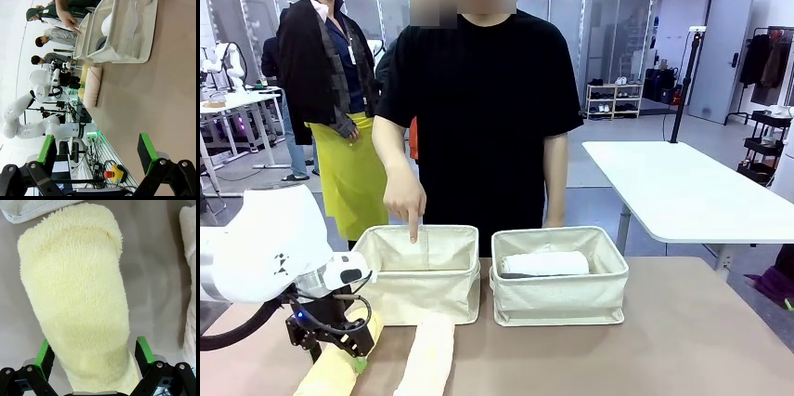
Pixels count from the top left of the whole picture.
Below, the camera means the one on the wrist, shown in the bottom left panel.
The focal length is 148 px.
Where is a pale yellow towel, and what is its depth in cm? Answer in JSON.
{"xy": [76, 302], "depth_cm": 9.1}
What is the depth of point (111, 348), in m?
0.106
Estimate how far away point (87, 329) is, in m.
0.098
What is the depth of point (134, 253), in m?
0.147
